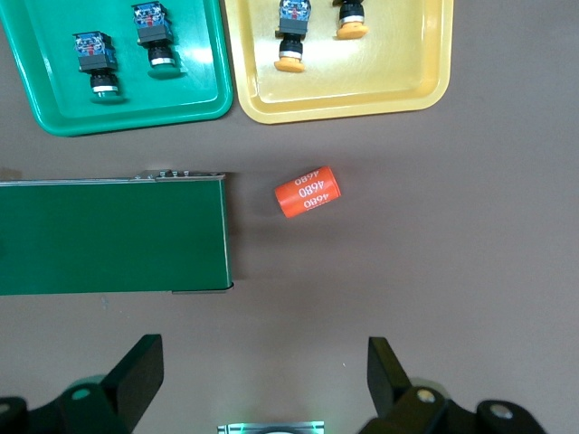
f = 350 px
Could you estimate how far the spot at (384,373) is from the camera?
120 millimeters
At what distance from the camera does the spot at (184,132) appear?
471 millimeters
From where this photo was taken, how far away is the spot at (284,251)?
532 millimeters
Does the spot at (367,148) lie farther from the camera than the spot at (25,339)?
no
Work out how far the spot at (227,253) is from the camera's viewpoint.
462 millimeters
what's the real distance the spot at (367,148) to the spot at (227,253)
239 millimeters
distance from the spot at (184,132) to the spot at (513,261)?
534 millimeters
